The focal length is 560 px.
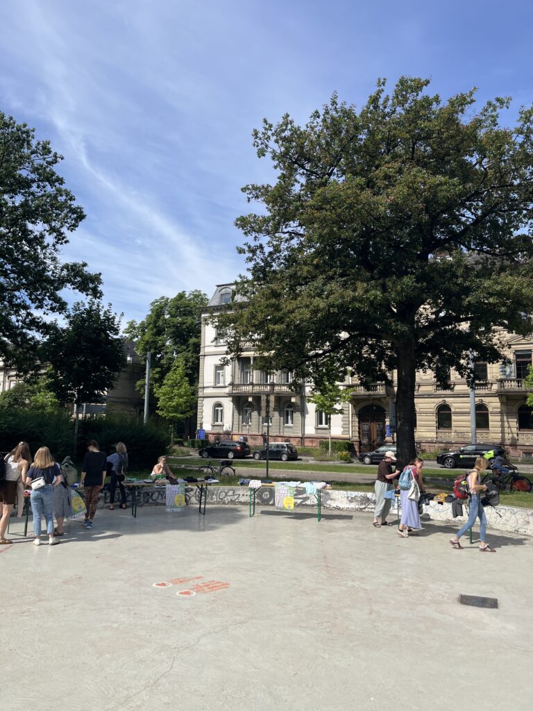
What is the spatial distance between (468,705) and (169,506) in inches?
428

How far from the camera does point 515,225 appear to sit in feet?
63.6

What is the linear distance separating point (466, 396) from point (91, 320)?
1191 inches

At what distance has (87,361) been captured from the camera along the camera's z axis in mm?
24438

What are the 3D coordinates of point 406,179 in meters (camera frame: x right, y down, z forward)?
(4.23, -5.33, 16.91)

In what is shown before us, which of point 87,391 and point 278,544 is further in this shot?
point 87,391

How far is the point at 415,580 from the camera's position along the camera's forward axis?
8.33m

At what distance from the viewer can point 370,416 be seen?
154 feet

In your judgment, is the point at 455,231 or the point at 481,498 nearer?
the point at 481,498

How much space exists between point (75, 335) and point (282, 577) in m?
18.9

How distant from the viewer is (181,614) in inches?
258

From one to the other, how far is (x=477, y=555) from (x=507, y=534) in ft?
8.60

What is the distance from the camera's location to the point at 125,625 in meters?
6.13

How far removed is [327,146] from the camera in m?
19.5

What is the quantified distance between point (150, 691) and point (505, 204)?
18.8m

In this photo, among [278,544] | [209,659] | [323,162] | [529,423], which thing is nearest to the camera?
[209,659]

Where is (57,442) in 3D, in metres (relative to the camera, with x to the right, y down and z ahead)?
(-8.11, 3.38, 21.64)

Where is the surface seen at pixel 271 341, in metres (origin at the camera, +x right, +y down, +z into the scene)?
(0.16, -0.50, 19.61)

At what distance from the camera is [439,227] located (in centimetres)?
1964

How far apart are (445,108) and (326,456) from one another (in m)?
28.9

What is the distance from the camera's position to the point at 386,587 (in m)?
7.96

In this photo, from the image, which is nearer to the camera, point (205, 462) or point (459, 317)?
point (459, 317)

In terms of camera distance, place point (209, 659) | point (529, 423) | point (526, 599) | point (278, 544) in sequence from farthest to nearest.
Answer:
point (529, 423)
point (278, 544)
point (526, 599)
point (209, 659)
